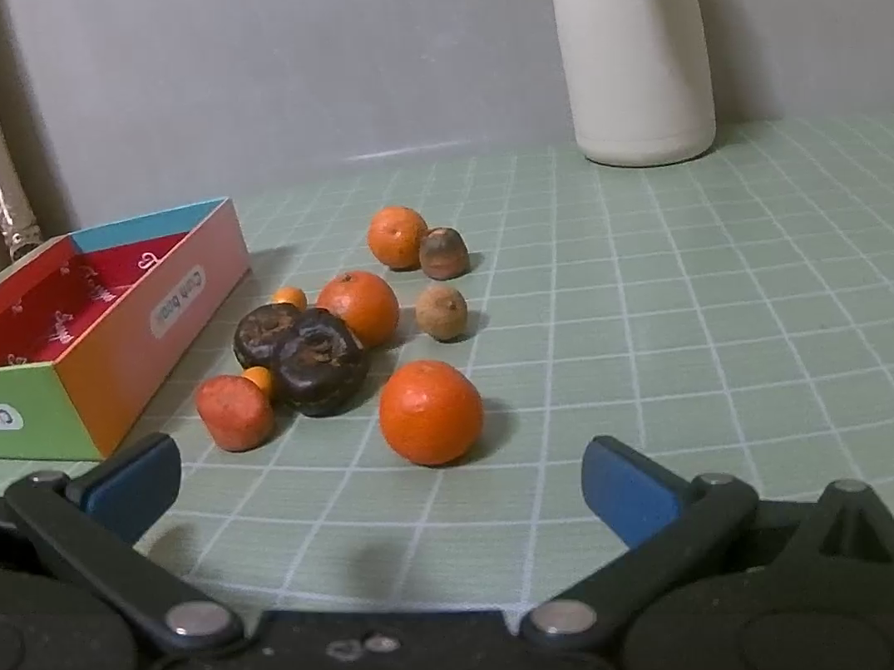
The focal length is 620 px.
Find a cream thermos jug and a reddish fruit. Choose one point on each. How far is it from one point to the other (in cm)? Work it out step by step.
Cream thermos jug: at (636, 12), depth ≈ 41.5 cm
Reddish fruit: at (233, 411), depth ≈ 26.5 cm
Offset across the image ≈ 37.5 cm
Depth offset = 41.5 − 26.5 = 15.0 cm
Straight-line distance = √(offset across the image² + depth offset²) = √(37.5² + 15.0²) = 40.4 cm
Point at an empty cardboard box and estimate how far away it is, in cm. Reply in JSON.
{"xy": [83, 386], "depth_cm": 27.1}
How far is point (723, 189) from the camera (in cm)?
40.2
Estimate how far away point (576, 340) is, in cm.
28.4
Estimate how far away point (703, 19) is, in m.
0.511
